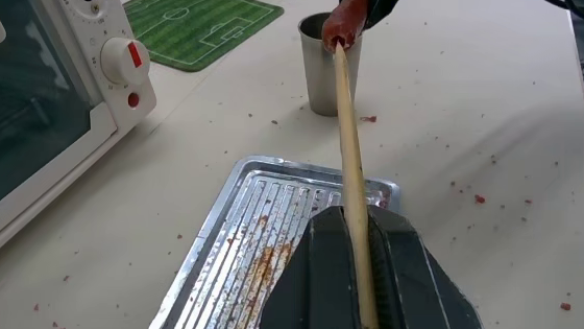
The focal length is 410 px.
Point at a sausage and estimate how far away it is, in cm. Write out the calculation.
Pixel: (343, 26)
Endpoints: (338, 6), (364, 25)
Apparent span = √((364 - 338)² + (25 - 6)²) = 32 px
Real span ≈ 1.4 cm
Depth = focal length · real span / apparent span = 410 · 1.4 / 32 = 17.9 cm
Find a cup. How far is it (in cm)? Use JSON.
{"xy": [318, 60], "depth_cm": 36.8}
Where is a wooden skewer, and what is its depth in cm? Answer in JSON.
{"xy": [356, 177], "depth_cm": 9.7}
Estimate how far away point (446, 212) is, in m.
0.32
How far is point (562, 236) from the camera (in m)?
0.30
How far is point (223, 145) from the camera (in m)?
0.38
